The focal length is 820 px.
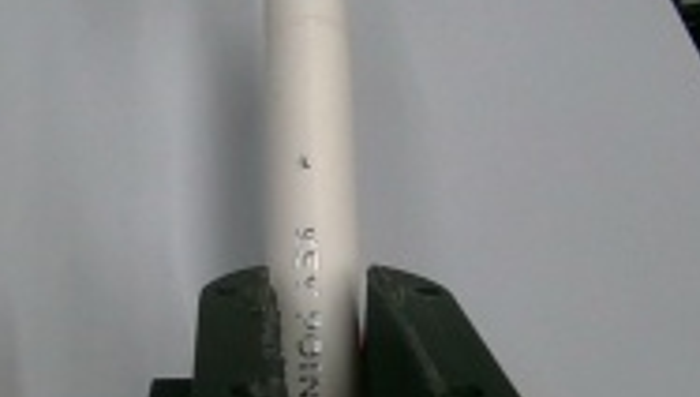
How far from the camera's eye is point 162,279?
140mm

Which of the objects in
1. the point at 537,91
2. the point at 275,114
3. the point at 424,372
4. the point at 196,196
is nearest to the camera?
the point at 424,372

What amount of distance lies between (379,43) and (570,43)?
0.128 ft

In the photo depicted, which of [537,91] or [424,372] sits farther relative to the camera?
[537,91]

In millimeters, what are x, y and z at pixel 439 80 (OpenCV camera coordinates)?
(17, -23, 166)

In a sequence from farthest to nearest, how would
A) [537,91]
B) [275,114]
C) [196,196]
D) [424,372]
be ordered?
[537,91]
[196,196]
[275,114]
[424,372]

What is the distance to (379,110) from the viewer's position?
0.161m

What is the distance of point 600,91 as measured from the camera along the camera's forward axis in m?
0.171

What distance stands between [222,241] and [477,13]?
7.2 centimetres

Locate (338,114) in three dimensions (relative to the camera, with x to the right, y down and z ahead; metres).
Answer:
(-0.002, -0.010, 0.102)

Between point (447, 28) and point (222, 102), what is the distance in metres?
0.049

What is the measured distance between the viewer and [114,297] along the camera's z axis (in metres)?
0.137

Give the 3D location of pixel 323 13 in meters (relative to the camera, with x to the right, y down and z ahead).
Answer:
(-0.004, -0.023, 0.106)

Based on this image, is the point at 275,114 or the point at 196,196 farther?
the point at 196,196

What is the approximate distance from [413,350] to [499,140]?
90 mm

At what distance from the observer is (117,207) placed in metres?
0.144

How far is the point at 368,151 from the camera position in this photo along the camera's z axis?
15.7 cm

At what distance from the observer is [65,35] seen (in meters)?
0.158

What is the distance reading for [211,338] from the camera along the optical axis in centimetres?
8.2

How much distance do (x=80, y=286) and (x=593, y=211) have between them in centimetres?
9.5

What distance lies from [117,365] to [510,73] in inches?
3.76

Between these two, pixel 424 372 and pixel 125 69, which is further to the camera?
pixel 125 69

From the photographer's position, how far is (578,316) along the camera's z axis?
150mm
